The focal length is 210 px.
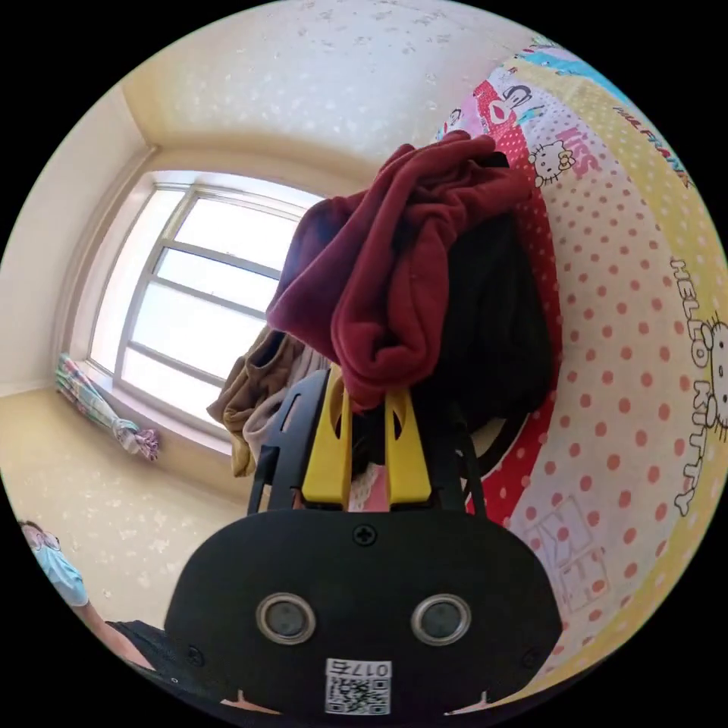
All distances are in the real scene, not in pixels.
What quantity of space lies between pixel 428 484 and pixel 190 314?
66.71 inches

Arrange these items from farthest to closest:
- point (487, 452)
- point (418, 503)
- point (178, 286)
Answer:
1. point (178, 286)
2. point (487, 452)
3. point (418, 503)

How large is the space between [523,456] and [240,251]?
176.3cm

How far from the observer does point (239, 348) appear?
1.268 metres

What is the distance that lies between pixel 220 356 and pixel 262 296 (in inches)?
19.38

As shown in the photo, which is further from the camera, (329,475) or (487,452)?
(487,452)

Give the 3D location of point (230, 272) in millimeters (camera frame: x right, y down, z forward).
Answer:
(-916, -696, 1235)

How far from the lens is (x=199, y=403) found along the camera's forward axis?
3.890 ft

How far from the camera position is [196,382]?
118.2 centimetres

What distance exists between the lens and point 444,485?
0.061 m

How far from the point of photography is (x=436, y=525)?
0.146ft

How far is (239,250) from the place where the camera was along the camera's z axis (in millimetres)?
1242

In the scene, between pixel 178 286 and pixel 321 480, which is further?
pixel 178 286

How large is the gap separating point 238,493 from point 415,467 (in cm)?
152.8

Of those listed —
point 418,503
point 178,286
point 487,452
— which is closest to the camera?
point 418,503

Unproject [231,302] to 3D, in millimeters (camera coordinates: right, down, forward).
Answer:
(-873, -469, 1233)

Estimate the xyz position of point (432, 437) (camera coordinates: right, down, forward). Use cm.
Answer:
(2.7, 2.5, 7.6)

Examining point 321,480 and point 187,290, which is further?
point 187,290

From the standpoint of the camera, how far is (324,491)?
6.1 centimetres

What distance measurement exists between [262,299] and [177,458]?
1222 mm

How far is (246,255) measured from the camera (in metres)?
1.259

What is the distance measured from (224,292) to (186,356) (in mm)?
512

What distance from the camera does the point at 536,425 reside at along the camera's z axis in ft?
0.412
